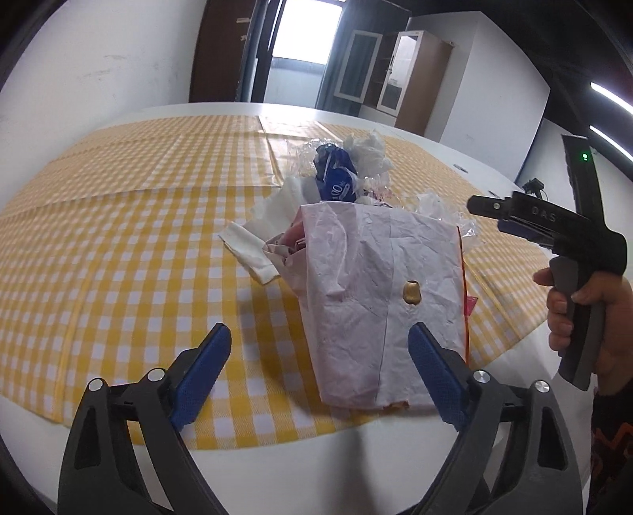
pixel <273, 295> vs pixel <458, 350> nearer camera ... Pixel <458, 350>
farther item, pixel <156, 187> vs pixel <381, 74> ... Pixel <381, 74>
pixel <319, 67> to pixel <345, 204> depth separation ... 2283 millimeters
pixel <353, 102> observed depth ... 2542 millimeters
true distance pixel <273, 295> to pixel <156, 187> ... 213 millimeters
